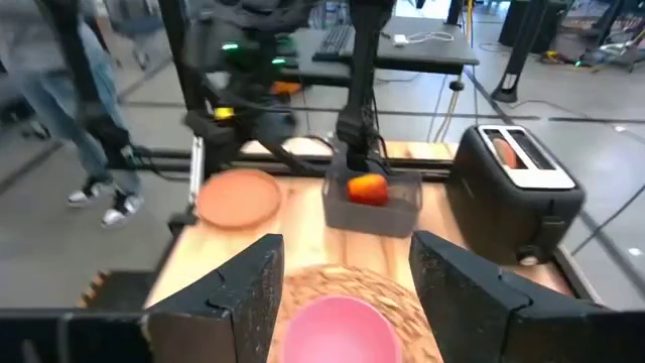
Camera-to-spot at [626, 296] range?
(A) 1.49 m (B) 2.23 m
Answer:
(A)
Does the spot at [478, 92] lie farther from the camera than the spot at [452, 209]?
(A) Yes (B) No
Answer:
(A)
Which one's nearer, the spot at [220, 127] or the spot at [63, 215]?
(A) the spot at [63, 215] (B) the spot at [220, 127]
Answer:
(B)
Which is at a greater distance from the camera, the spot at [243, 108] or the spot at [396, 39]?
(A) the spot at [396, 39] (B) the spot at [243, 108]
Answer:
(A)
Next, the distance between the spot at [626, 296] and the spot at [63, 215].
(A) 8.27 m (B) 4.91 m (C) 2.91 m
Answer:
(C)
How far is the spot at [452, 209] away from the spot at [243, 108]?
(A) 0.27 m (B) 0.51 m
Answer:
(B)
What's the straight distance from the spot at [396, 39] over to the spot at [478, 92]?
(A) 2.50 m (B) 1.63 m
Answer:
(A)
